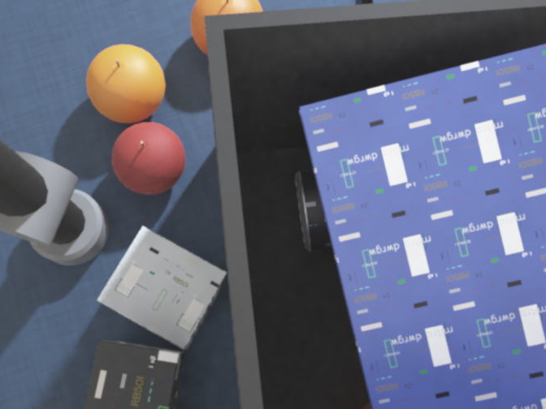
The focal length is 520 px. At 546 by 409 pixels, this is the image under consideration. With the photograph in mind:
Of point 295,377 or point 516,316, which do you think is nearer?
point 516,316

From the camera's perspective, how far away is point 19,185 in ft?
1.094

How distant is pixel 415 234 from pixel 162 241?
236 mm

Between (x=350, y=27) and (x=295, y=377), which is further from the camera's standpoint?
(x=295, y=377)

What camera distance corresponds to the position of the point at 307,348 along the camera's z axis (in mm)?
487

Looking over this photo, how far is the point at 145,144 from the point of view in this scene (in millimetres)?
464

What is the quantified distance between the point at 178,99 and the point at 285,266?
208mm

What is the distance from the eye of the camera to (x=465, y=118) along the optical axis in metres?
0.332

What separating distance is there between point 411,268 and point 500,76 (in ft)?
0.432

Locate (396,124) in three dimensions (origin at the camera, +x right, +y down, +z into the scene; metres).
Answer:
(0.078, -0.051, 0.333)

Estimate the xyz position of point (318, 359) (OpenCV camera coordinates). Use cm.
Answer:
(4.2, 14.4, 48.5)

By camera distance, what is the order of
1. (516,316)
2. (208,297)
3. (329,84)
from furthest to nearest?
(208,297) → (329,84) → (516,316)

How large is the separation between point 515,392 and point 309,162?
11.07 inches

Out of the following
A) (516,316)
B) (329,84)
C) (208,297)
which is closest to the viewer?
(516,316)

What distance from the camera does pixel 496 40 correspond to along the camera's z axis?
0.379 metres

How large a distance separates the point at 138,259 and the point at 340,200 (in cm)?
21.7

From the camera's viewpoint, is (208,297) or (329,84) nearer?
(329,84)

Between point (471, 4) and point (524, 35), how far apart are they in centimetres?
6.3

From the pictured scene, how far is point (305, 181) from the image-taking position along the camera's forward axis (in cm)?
45.1

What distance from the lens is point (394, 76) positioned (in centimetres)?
41.3

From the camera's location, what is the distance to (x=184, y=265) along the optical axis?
469 mm

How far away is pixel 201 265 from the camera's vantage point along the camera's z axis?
0.470 metres

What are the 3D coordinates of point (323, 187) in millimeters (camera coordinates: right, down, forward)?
(32, -11, 335)
